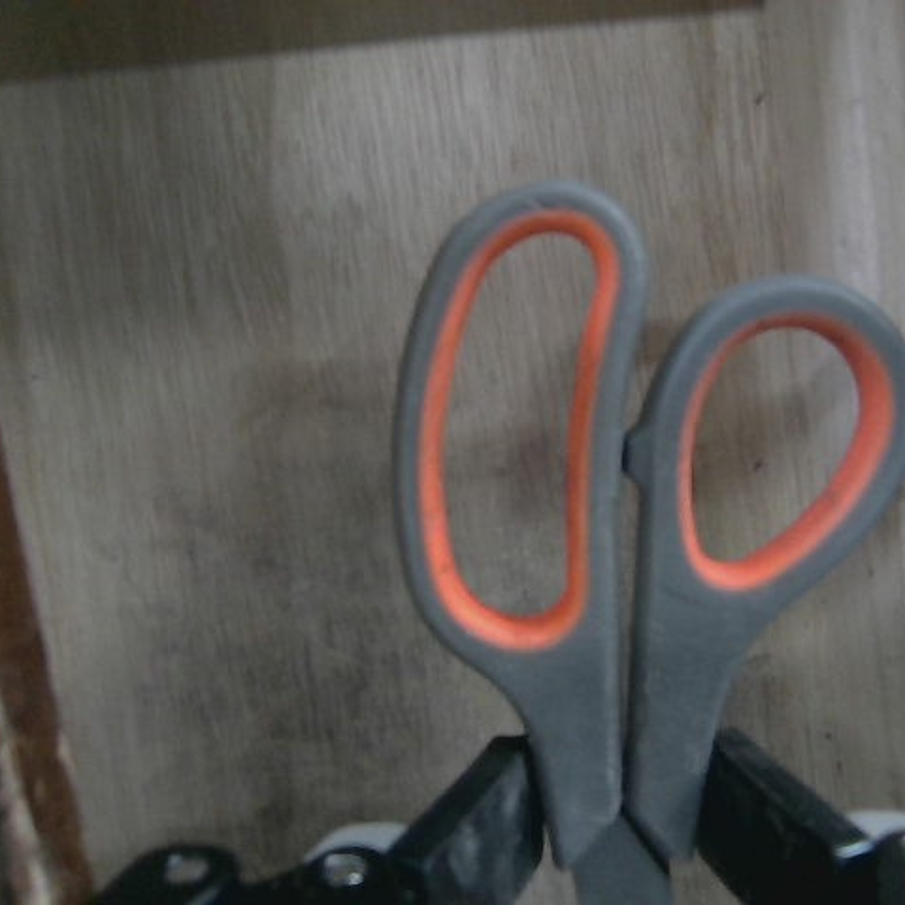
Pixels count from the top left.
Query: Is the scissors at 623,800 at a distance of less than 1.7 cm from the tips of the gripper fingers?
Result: no
